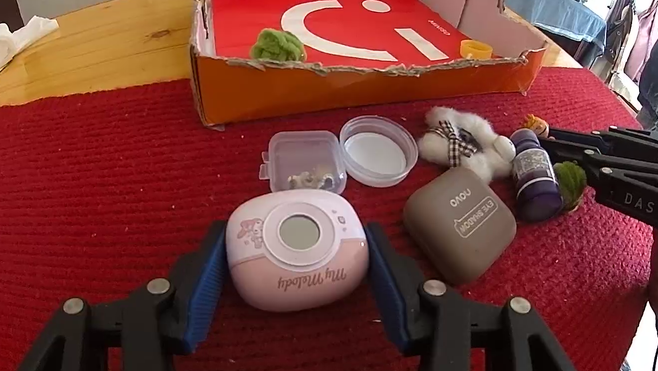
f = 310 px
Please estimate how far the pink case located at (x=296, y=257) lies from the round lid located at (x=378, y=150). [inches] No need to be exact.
About 3 in.
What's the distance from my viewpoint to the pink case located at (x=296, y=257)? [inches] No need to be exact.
About 4 in.
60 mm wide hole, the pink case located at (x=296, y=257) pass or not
Yep.
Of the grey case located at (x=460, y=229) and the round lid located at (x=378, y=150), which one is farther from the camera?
The round lid.
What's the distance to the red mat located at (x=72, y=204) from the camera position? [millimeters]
About 129 mm.
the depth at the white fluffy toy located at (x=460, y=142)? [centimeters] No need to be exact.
About 15 cm.
